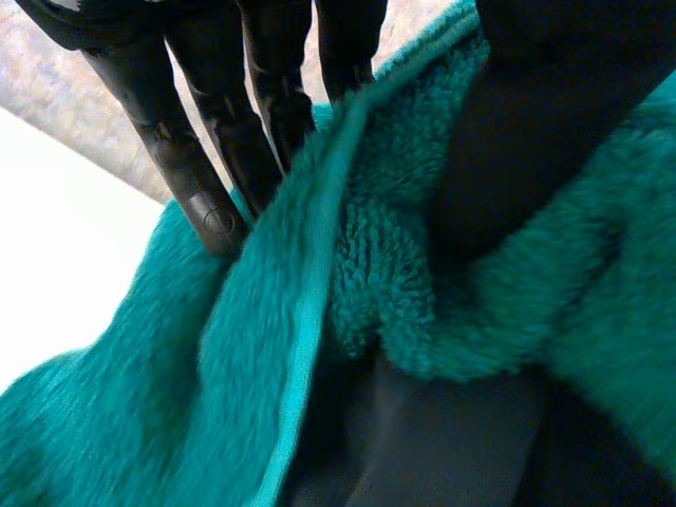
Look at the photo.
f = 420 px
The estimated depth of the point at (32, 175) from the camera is 444 mm.
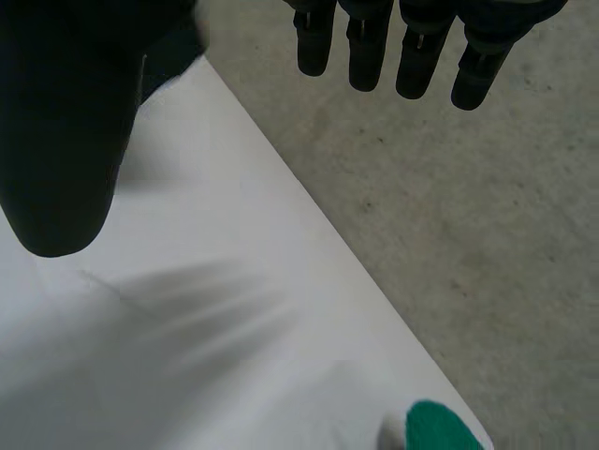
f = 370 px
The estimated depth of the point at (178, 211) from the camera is 336 mm.
